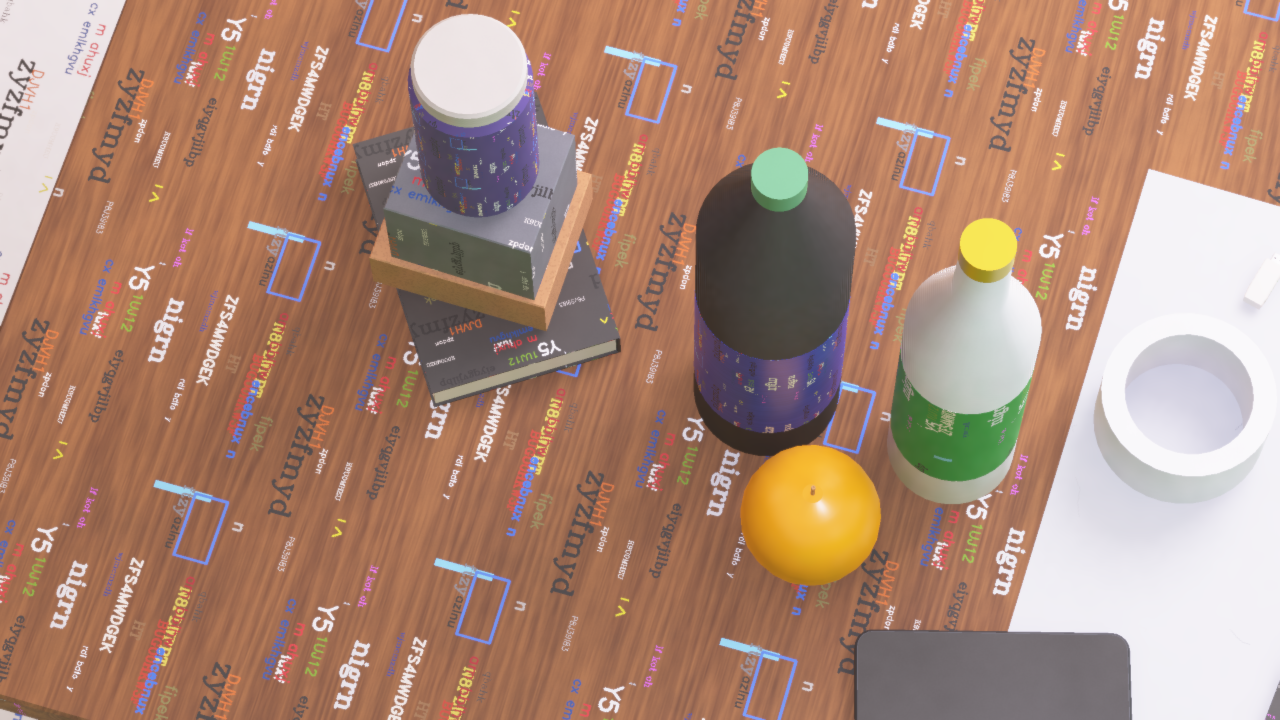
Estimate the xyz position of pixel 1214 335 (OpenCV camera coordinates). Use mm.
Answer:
(340, -14, 2288)

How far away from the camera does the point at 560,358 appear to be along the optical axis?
2324 millimetres

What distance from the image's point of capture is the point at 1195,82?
240.3cm

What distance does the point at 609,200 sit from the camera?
7.798 ft

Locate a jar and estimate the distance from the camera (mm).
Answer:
(474, 115), 2105 mm

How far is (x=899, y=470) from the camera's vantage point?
2.297m

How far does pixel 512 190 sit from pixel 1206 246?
1.470ft

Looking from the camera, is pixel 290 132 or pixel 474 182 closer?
pixel 474 182

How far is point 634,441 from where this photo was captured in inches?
91.27

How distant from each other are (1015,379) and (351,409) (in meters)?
0.427

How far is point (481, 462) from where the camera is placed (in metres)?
2.314

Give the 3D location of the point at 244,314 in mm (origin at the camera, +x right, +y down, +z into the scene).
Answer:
(-240, -28, 2351)

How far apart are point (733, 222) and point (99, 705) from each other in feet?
1.616

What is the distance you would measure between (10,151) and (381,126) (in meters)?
0.959

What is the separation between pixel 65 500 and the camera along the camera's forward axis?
2.307 meters

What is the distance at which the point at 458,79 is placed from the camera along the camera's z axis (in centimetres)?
211.3

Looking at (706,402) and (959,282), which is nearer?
(959,282)
